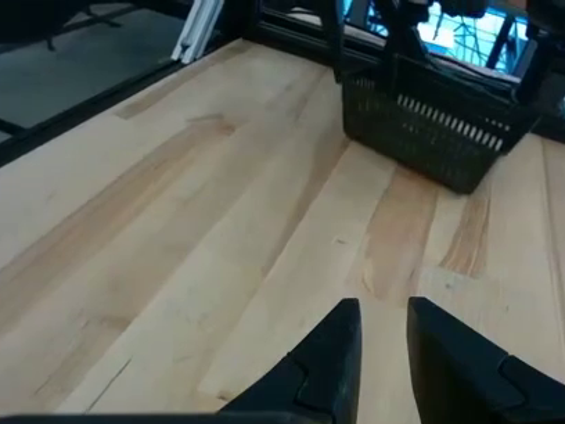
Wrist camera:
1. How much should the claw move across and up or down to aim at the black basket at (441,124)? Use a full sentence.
You point straight at the black basket after moving 61 millimeters right and 20 millimeters up.
